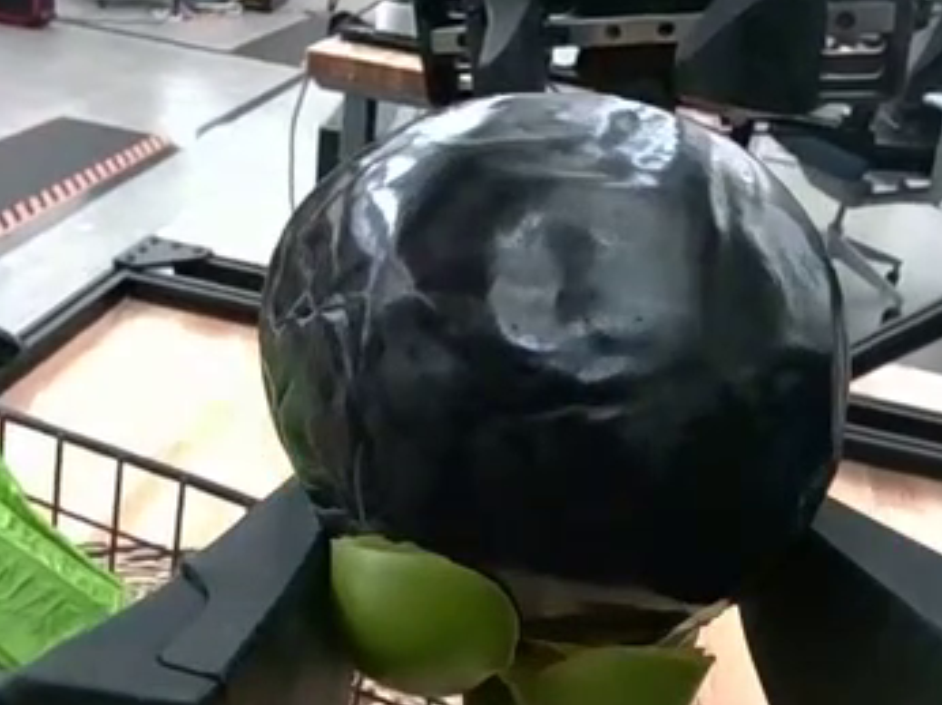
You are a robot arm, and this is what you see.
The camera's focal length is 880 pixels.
Prompt: At which pixel can you see the dark glossy round toy vegetable, and how far away, in cm? If it isn't there, say "can't see it".
Response: <545, 322>, 7.9 centimeters

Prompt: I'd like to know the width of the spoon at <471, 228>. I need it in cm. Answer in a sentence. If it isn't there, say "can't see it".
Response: can't see it

Prompt: Do you know how wide the green calyx at <423, 619> is in cm? Tell me briefly. If it isn't there, say "can't see it".
Response: Best guess: 1.3 centimeters.

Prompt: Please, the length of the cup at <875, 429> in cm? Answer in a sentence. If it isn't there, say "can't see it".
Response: can't see it

